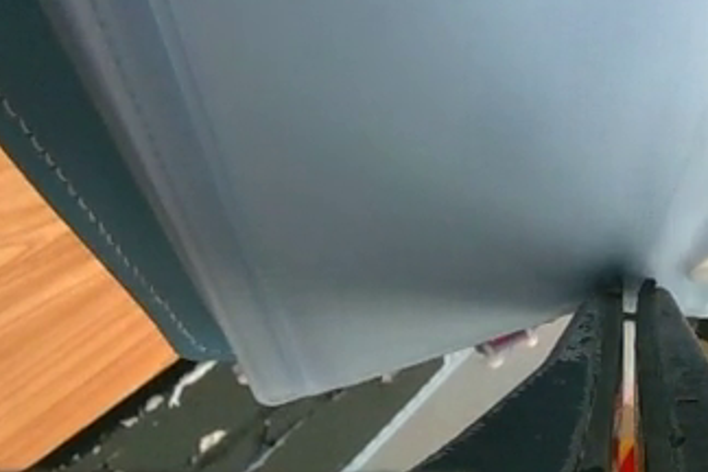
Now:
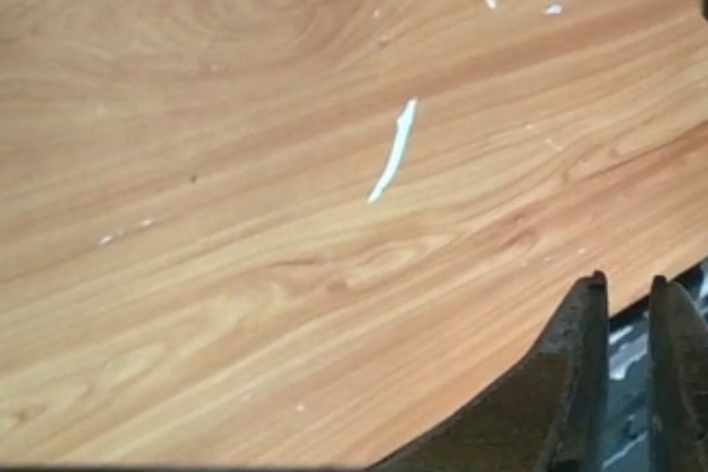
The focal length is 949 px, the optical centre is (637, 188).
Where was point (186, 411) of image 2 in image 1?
out of view
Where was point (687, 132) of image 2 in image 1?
hidden
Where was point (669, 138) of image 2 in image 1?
hidden
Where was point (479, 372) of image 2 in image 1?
[71, 404]
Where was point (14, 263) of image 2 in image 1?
out of view
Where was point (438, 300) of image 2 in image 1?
[6, 327]
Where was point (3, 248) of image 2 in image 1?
out of view
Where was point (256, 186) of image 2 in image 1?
out of view
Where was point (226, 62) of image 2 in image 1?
out of view
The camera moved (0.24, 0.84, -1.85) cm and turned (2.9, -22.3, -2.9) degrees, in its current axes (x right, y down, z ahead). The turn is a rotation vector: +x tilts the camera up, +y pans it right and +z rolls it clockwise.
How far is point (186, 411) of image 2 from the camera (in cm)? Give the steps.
Match in image 1: out of view, so can't triangulate
Depth ≈ 26.6 cm
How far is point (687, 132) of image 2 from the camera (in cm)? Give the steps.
Match in image 1: hidden, so can't triangulate
Depth ≈ 38.8 cm
